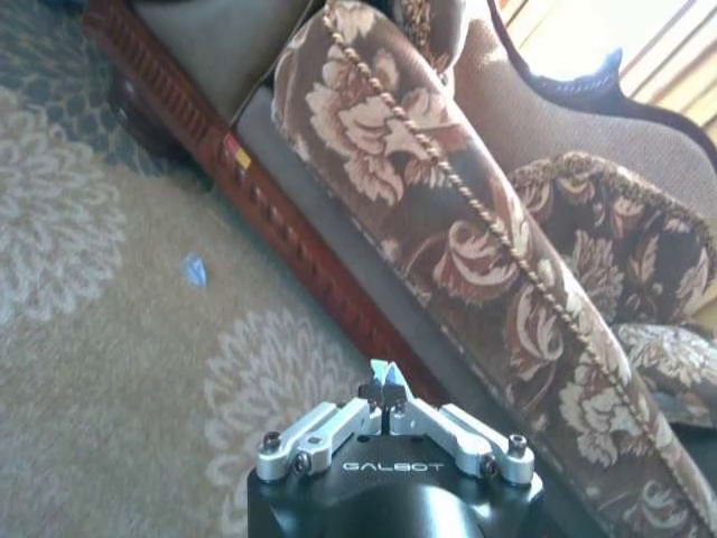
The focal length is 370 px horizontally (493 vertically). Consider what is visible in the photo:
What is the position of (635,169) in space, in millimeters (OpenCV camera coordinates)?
(1061, -302, 1415)

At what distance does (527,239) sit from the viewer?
0.638 metres

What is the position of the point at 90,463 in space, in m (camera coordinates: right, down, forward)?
(-0.316, 0.165, 0.417)

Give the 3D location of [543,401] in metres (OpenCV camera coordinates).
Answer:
(0.342, 0.184, 0.691)

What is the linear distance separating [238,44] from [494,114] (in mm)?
988

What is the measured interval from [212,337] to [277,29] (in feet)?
1.318

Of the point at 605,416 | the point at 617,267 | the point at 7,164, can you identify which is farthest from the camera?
the point at 617,267

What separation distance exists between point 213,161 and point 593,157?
1.192 m

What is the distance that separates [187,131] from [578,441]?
2.846 feet

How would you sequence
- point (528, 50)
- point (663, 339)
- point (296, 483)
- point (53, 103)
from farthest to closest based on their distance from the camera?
point (528, 50)
point (663, 339)
point (53, 103)
point (296, 483)

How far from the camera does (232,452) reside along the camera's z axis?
55.3cm

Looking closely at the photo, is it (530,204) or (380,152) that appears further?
(530,204)

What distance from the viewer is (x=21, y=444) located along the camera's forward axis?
0.383 metres

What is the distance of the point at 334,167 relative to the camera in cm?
59.0

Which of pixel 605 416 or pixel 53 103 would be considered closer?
pixel 53 103

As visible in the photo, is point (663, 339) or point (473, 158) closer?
point (473, 158)

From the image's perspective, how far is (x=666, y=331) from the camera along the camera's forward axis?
1192 millimetres

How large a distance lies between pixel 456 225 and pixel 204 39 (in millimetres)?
488

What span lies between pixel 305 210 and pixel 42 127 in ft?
1.405

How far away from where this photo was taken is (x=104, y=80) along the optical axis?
733mm

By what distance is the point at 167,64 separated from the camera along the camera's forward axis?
25.02 inches

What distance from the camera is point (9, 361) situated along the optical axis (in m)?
0.408

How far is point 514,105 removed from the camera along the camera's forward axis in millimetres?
1338
